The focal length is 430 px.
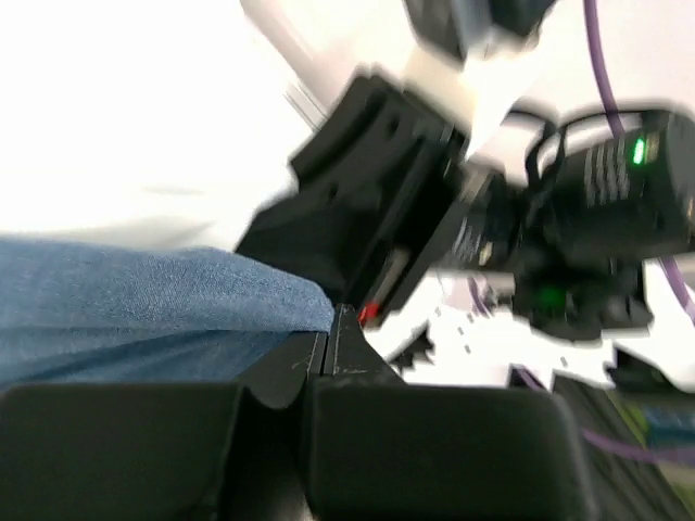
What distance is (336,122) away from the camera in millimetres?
184

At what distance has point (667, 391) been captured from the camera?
39.5 cm

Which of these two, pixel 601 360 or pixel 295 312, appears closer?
pixel 295 312

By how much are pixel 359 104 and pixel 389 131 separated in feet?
0.08

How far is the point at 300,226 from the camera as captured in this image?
0.561 feet

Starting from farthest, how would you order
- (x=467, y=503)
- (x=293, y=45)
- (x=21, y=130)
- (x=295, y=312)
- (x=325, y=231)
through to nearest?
(x=293, y=45) > (x=21, y=130) > (x=325, y=231) > (x=295, y=312) > (x=467, y=503)

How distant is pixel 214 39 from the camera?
21.81 inches

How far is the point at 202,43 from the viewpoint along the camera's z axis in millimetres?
542

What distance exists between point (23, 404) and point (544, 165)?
0.23 m

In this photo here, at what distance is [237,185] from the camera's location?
1.792ft

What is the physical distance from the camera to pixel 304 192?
17.4cm

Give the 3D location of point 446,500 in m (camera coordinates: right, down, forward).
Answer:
(0.007, 0.016, 0.029)

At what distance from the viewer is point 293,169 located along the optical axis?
18.9 cm

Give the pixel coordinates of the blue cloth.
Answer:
(141, 315)

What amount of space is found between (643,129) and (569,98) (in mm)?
415

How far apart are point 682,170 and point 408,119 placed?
0.11m

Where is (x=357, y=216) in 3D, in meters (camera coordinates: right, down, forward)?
(0.004, -0.019, 0.172)

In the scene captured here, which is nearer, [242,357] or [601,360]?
[242,357]
